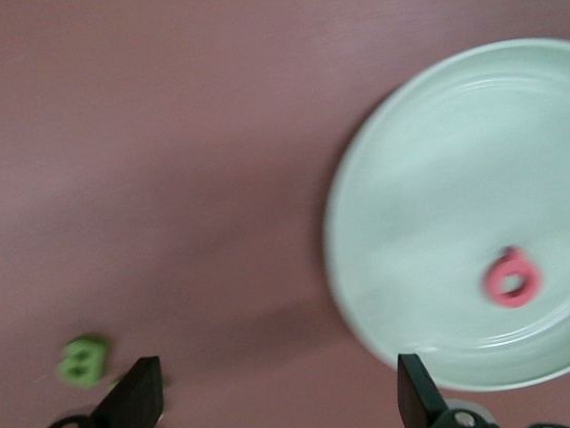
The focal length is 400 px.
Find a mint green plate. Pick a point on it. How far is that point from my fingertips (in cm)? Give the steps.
Where the fingertips would meet: pixel (279, 362), depth ~ 16.4 cm
Mint green plate: pixel (503, 149), depth ~ 22.9 cm
Forward = object depth - fingertip depth = 22.9 - 16.4 = 6.5 cm
Right of the fingertips ~ 12.4 cm
Down from the fingertips ~ -9.8 cm
Straight-line distance = sqrt(forward**2 + right**2 + down**2) = sqrt(6.5**2 + 12.4**2 + (-9.8)**2) = 17.1 cm
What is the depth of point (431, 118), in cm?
22.3
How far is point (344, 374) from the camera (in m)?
0.267
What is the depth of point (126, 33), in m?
0.215
